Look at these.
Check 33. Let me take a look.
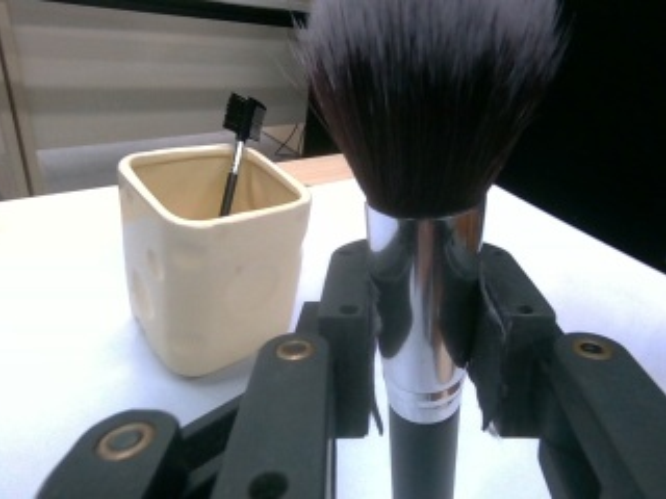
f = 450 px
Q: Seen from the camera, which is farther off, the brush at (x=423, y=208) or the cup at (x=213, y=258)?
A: The cup
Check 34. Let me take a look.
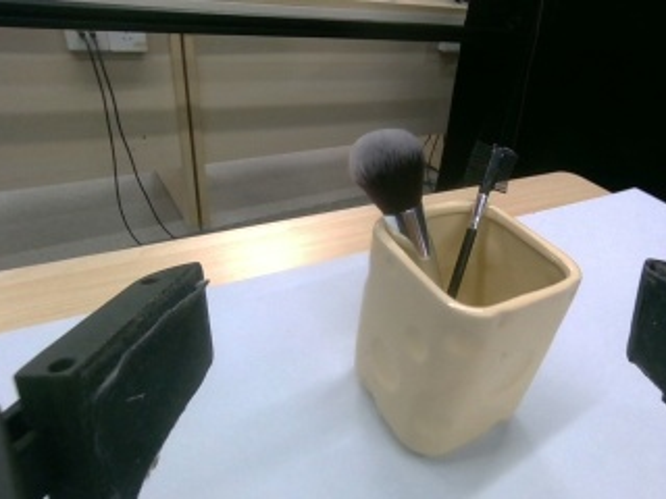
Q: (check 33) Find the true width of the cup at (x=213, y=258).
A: Around 3.8 inches
